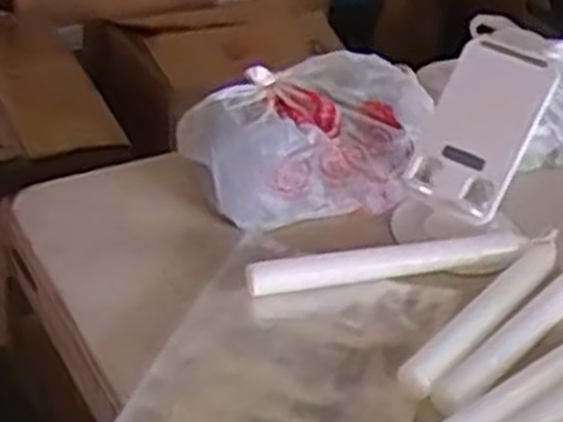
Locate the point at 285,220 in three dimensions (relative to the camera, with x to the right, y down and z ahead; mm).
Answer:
(3, 7, 678)

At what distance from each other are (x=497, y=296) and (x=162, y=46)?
4.000 feet

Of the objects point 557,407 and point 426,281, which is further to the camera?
point 426,281

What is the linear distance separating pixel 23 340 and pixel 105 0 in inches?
39.53

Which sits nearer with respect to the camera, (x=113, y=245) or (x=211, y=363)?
(x=211, y=363)

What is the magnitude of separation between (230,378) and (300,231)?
163 millimetres

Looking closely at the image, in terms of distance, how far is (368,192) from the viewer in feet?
2.259

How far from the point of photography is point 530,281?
645 mm

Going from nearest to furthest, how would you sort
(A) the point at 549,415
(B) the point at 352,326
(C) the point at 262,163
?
(A) the point at 549,415 < (B) the point at 352,326 < (C) the point at 262,163

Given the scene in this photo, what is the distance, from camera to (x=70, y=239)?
64.5 cm

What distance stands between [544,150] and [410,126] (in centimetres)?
15.7

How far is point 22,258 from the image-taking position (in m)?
0.620

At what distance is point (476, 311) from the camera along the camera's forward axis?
23.92 inches

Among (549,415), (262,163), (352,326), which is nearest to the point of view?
(549,415)

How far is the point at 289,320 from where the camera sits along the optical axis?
1.967 ft

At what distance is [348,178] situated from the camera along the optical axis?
2.216 feet

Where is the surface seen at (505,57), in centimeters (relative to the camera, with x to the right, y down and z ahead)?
(15.2, -10.5, 64.2)

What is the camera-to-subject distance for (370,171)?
2.234ft

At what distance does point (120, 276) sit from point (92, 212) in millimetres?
70

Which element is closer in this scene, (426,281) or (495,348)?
(495,348)

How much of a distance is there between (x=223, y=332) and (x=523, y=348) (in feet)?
0.617

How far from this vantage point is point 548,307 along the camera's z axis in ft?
2.056

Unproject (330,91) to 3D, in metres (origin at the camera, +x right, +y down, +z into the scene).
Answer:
(0.037, -0.089, 0.699)
